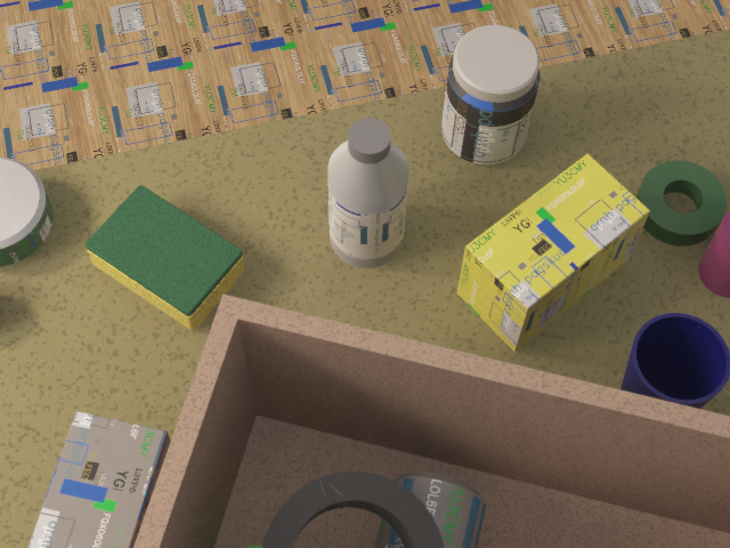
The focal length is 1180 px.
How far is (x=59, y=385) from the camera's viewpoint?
887 mm

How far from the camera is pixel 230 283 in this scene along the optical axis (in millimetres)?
919

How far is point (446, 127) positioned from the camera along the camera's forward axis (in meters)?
0.968

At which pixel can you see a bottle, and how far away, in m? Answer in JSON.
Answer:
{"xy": [367, 195], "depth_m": 0.844}

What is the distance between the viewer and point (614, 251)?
889 millimetres

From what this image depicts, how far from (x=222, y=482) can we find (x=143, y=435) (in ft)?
0.214

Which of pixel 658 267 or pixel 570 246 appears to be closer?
pixel 570 246

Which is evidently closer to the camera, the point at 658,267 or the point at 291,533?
the point at 291,533

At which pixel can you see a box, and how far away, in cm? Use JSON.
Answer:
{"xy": [550, 251], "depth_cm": 85.6}

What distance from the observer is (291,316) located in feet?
2.387

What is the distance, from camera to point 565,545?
32.79 inches

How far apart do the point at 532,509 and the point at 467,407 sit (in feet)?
0.436

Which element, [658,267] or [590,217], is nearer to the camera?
[590,217]

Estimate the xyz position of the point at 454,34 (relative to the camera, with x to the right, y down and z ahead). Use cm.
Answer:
(15.8, -42.3, 208.9)

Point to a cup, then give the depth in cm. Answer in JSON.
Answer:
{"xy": [678, 361], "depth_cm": 84.8}

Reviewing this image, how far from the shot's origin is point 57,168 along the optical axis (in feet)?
3.198

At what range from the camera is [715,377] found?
0.804m

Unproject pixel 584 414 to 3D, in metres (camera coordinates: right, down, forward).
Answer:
(0.134, 0.086, 0.719)

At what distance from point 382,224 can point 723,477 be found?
301 mm

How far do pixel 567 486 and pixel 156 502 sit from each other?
1.021 feet
